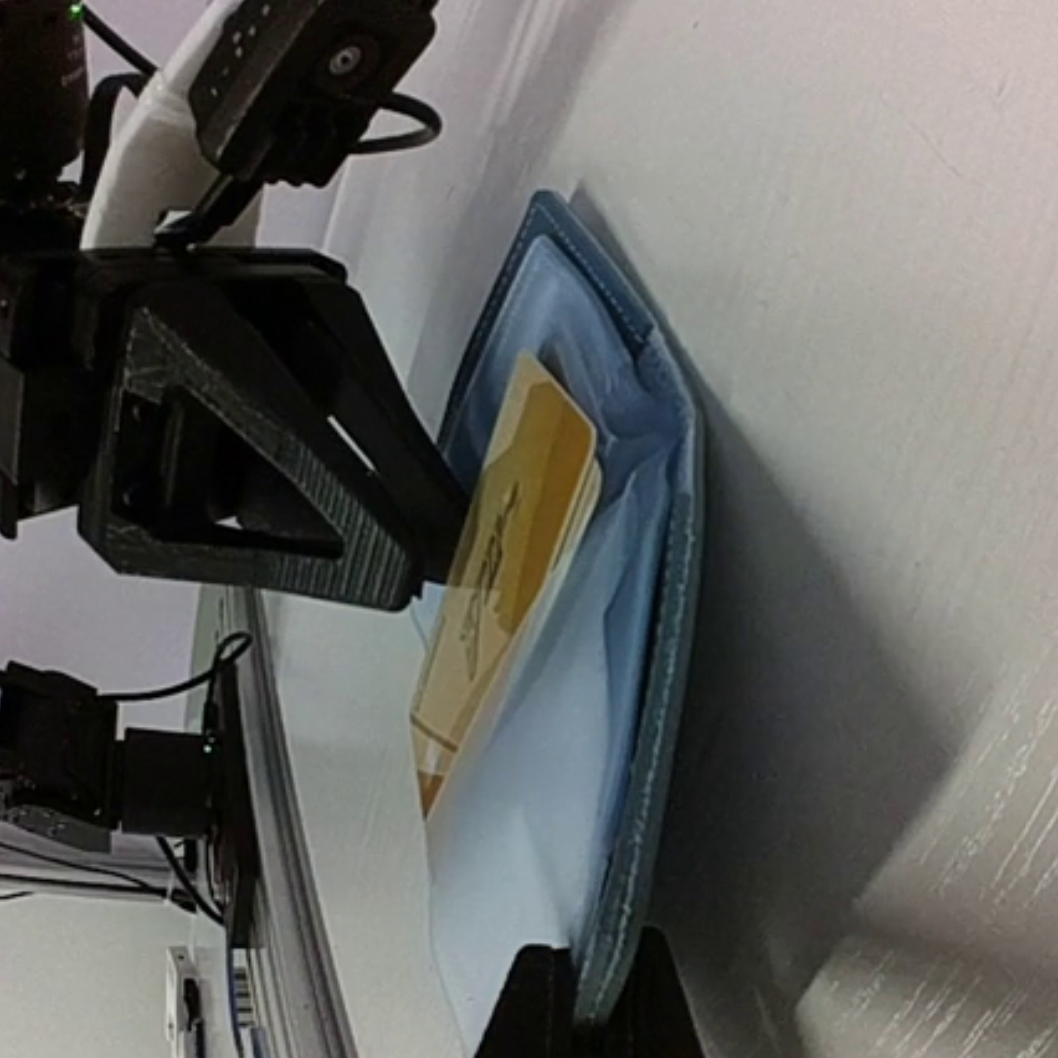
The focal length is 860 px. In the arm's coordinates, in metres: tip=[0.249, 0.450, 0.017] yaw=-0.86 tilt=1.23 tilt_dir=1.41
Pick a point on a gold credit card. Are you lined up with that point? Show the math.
Gold credit card: pixel (535, 495)
Where the gripper would land, going straight down: (714, 961)
Gap right in the picture ≈ -0.017 m
Gap up in the picture ≈ 0.070 m
Picture right, in the arm's axes = (cos(yaw), sin(yaw)) = (cos(-0.86), sin(-0.86)) = (0.652, -0.758)
Picture up, in the arm's axes = (-sin(yaw), cos(yaw)) = (0.758, 0.652)
Move = gap right * picture right + gap up * picture up = -0.017 * (0.652, -0.758) + 0.070 * (0.758, 0.652) = (0.042, 0.059) m
Target = tip + move = (0.249, 0.450) + (0.042, 0.059) = (0.291, 0.509) m
Length of the move = sqrt(0.042^2 + 0.059^2) = 0.072 m
Lined up (within 0.02 m)? 0.072 >= 0.02, so no
